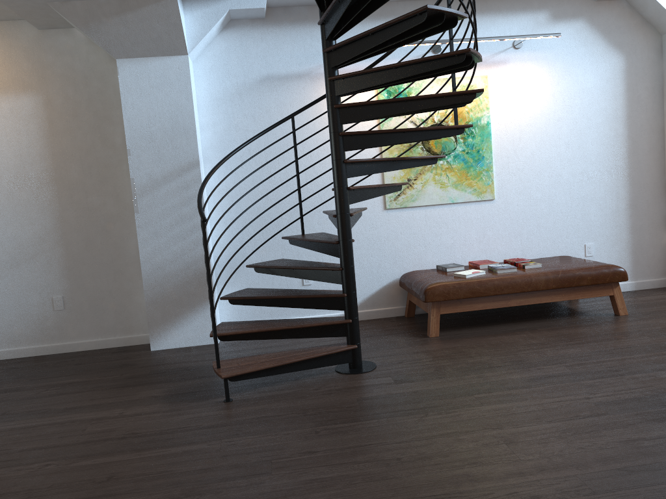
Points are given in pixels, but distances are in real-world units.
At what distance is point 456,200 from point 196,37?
9.23ft

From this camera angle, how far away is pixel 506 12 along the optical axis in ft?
18.2

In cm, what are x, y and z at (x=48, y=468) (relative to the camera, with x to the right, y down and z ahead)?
(-145, 112, 294)

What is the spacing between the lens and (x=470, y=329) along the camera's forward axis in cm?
496

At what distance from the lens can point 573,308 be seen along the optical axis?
17.6 feet

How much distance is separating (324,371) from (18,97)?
3.64 meters

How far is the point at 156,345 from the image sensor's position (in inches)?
202

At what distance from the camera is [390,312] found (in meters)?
5.66

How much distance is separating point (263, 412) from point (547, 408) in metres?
1.62

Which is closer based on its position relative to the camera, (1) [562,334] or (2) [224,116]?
(1) [562,334]

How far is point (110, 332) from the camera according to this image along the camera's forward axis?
212 inches

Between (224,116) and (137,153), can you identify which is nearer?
(137,153)

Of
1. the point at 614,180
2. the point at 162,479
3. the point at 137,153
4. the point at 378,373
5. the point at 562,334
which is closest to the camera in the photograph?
the point at 162,479

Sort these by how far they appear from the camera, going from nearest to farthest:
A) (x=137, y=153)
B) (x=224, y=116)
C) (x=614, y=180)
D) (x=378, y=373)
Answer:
(x=378, y=373) < (x=137, y=153) < (x=224, y=116) < (x=614, y=180)

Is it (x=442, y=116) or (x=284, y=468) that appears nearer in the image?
(x=284, y=468)

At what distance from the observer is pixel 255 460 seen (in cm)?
283

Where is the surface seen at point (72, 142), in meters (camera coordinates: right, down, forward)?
(-2.34, -0.96, 5.19)

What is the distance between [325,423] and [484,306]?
2180 mm

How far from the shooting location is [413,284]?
5.10 m

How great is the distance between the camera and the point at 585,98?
5.70 meters

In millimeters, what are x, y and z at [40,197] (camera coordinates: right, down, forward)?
(-2636, -466, 5200)

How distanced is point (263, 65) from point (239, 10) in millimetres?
516

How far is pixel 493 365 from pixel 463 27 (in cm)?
330
